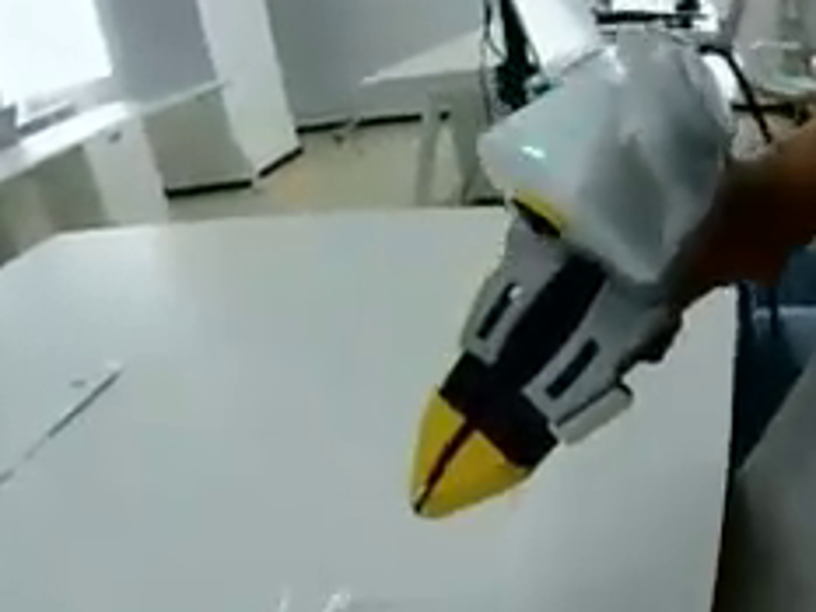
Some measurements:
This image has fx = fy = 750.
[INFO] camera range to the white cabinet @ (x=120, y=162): 3.277 m
